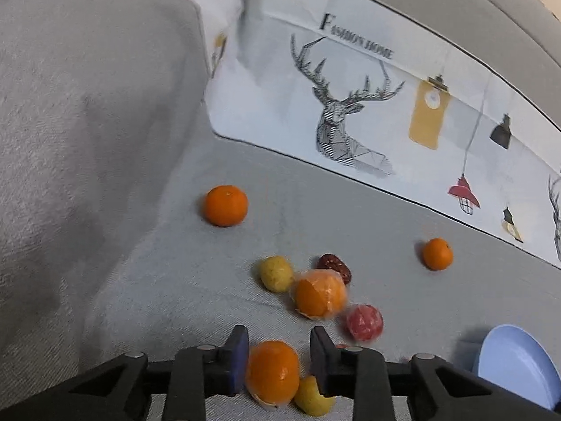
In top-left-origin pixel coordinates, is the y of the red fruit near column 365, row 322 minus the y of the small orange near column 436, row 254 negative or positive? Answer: positive
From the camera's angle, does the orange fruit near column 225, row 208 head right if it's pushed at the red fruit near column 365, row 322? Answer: yes
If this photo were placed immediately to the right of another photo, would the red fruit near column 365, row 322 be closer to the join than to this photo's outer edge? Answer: no
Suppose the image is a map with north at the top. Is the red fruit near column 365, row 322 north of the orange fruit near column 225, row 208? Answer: no
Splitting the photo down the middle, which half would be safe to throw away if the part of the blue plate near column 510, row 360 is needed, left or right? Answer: left
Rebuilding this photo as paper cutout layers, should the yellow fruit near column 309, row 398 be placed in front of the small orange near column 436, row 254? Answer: yes
